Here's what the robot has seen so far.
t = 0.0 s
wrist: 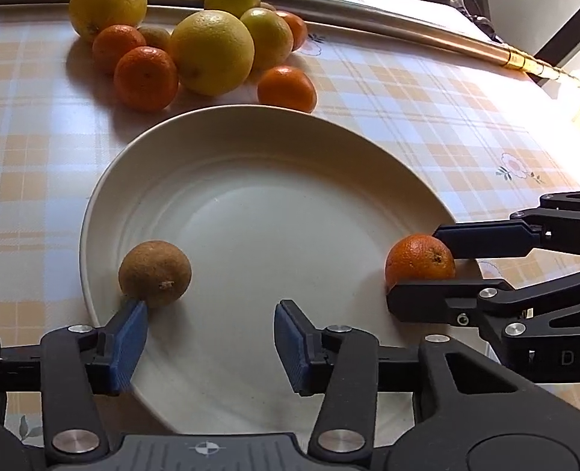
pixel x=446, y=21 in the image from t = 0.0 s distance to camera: 59.3 centimetres
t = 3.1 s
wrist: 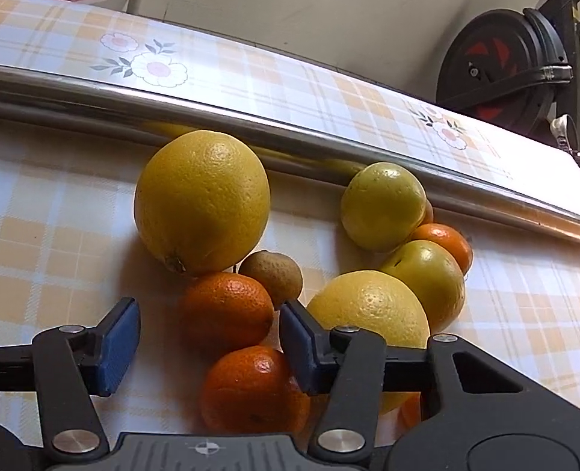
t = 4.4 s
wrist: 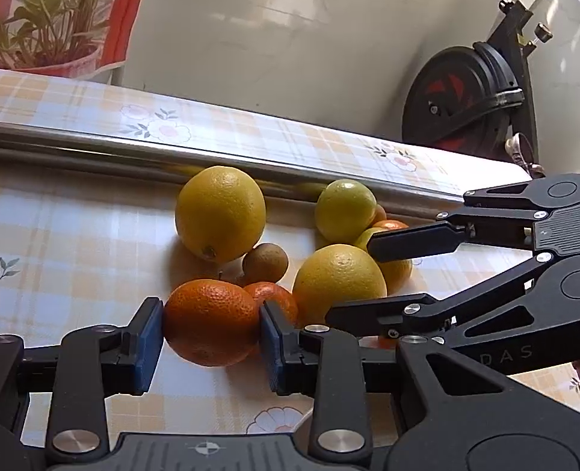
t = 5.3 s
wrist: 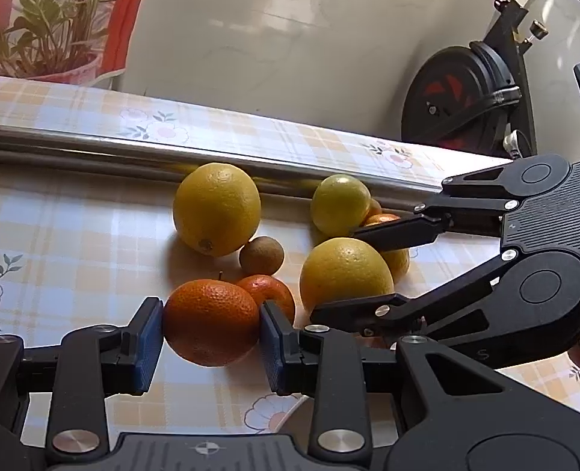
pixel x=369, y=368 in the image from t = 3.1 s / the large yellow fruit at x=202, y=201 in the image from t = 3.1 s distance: 9.6 centimetres
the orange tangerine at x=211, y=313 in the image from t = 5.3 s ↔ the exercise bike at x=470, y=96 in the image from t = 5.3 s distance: 132.6 centimetres
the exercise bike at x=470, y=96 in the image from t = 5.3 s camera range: 125.1 centimetres
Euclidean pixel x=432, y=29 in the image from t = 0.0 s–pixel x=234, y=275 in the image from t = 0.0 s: 40.4 centimetres
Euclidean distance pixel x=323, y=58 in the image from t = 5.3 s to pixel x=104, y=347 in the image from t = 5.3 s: 152.3 centimetres
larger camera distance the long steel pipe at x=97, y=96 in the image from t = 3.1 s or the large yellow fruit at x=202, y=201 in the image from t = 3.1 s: the long steel pipe
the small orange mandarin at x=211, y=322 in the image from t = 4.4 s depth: 14.3 centimetres
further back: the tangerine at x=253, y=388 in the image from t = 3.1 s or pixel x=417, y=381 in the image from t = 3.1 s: the tangerine at x=253, y=388 in the image from t = 3.1 s
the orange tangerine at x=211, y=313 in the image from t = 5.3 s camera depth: 14.3 centimetres
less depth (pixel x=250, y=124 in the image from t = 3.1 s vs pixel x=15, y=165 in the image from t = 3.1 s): pixel x=15, y=165 in the image from t = 3.1 s
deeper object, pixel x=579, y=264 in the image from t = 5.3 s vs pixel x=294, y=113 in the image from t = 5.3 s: pixel x=294, y=113 in the image from t = 5.3 s
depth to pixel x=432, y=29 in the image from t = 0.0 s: 45.9 centimetres
